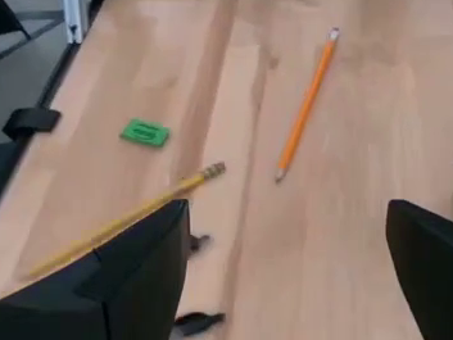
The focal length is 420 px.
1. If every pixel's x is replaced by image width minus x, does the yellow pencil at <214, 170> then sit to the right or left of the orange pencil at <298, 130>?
Right
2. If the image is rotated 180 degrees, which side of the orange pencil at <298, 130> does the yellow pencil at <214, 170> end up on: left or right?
Right
